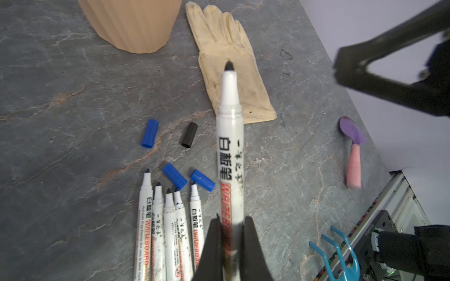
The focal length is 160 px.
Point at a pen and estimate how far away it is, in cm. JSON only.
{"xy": [230, 146], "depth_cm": 7.3}
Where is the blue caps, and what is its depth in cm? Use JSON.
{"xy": [174, 176], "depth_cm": 20.1}
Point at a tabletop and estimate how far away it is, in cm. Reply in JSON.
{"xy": [73, 85], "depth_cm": 19.1}
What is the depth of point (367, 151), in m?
0.456
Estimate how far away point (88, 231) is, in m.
0.159
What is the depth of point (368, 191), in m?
0.397
